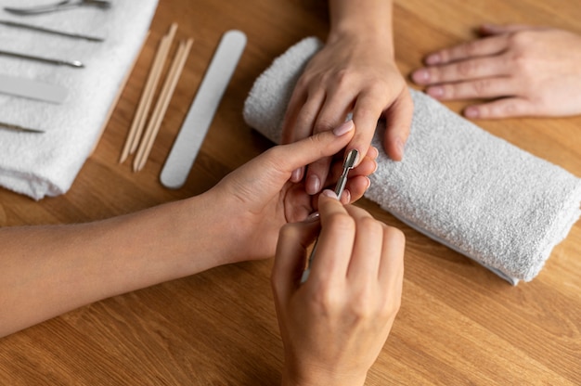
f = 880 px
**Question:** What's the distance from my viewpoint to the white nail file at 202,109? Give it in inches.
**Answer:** About 33.0 inches from the camera.

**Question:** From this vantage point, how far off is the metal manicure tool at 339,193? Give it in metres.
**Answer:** 0.692 metres from the camera.

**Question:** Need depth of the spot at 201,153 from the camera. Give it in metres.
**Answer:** It's about 0.817 metres away.

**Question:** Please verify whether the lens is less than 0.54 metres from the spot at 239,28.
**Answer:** no

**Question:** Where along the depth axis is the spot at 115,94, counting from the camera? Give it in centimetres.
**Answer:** Close to 84.1 centimetres.

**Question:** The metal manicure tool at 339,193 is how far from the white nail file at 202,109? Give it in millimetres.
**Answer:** About 205 millimetres apart.

